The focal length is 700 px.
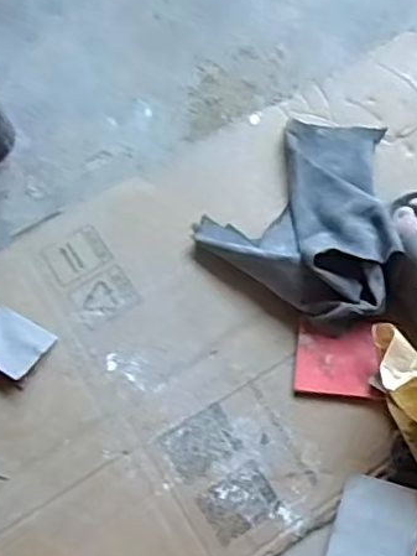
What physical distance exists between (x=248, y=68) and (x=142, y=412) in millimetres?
409

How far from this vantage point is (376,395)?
2.080 feet

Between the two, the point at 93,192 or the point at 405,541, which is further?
the point at 93,192

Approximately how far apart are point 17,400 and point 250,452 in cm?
21.9

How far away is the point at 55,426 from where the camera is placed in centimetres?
65.2

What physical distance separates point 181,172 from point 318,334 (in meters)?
0.234

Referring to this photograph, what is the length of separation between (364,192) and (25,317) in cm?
34.8

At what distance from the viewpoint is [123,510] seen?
623 millimetres

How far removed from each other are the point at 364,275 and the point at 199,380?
0.607 ft

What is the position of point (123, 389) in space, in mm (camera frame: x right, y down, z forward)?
(-78, 105, 661)

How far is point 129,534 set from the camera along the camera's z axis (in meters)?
0.617

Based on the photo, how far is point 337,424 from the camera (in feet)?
2.075

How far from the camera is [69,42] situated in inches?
33.65

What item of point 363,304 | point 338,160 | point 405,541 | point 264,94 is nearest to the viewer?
point 405,541

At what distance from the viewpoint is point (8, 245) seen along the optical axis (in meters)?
0.721

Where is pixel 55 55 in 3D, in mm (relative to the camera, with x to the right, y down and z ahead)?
(-170, -250, 847)

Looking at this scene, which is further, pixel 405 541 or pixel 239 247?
pixel 239 247

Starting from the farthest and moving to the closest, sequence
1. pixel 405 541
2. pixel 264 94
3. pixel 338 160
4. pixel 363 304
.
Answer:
pixel 264 94
pixel 338 160
pixel 363 304
pixel 405 541

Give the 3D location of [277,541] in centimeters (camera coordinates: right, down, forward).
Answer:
(6.1, 23.4, 60.2)

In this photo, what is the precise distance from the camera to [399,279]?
0.647 meters

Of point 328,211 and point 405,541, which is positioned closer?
point 405,541

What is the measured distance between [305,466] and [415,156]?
1.132 feet

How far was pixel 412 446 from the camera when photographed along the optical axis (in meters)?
0.596
